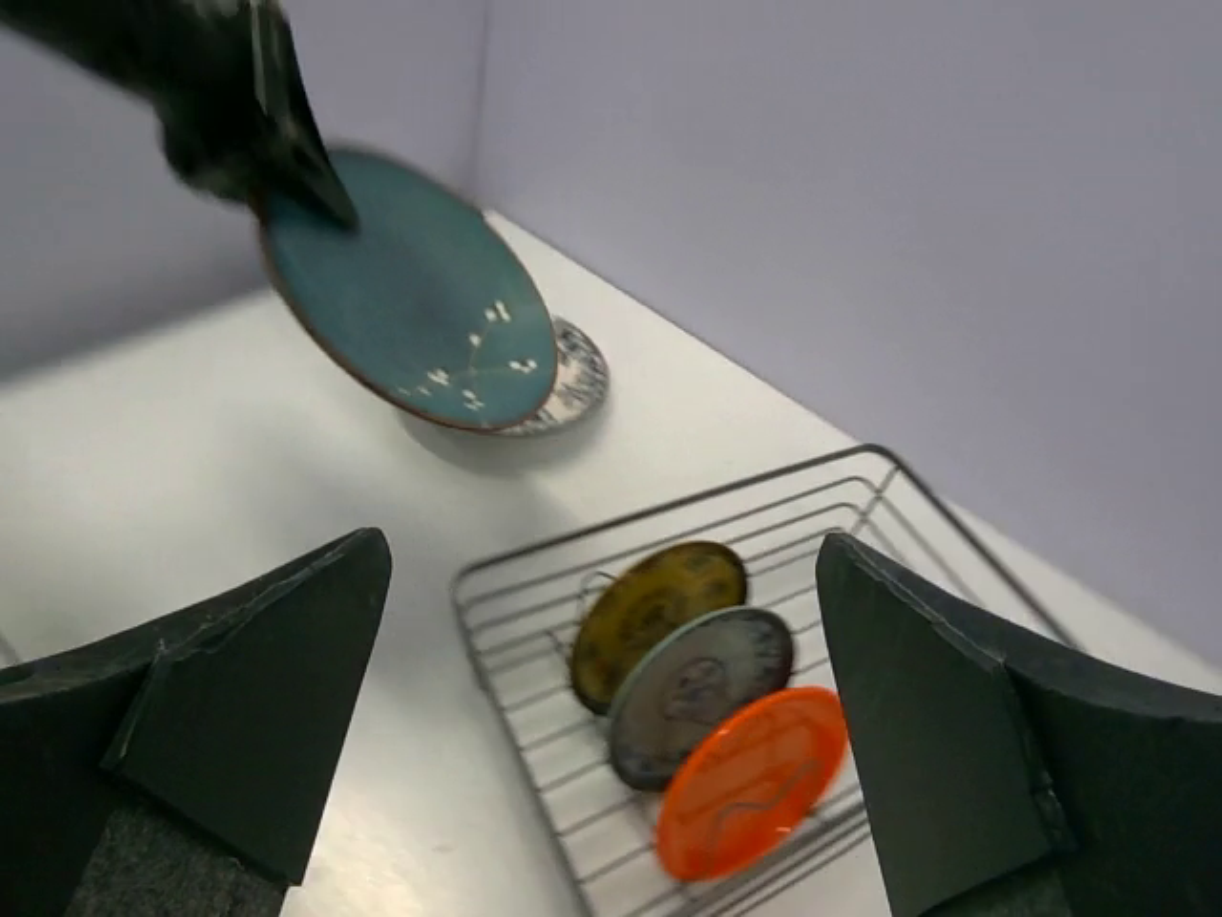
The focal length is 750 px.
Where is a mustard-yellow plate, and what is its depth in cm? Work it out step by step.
Pixel: (690, 581)
Endpoints: (571, 677), (732, 551)
Size in pixels = sqrt((732 - 571)**2 + (677 - 551)**2) = 204 px
True size ~ 14.1 cm
Distance from the camera = focal length * true size / size in pixels = 750 * 14.1 / 204 = 51.8 cm
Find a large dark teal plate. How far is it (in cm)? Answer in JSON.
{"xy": [422, 304], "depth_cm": 47.8}
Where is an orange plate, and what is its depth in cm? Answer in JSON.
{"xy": [766, 768], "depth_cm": 46.2}
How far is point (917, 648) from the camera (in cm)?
9.7
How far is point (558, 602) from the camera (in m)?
0.605
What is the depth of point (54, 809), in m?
0.065
